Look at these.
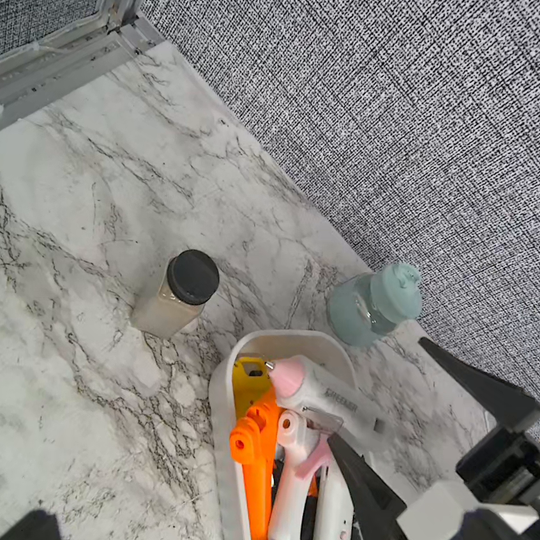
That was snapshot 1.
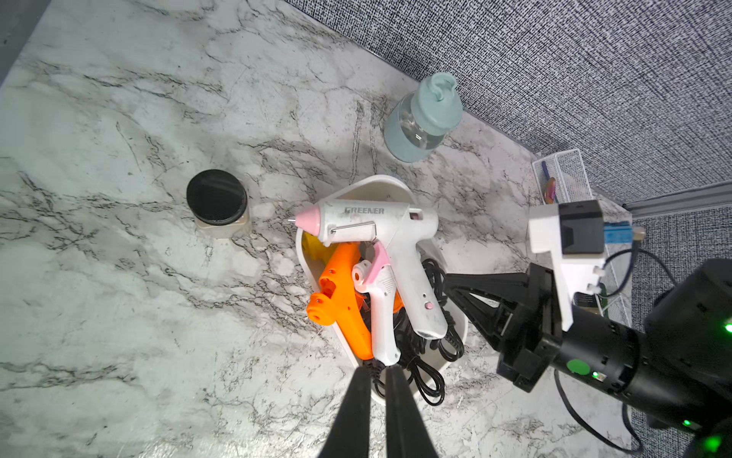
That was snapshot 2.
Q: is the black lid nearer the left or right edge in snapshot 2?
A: left
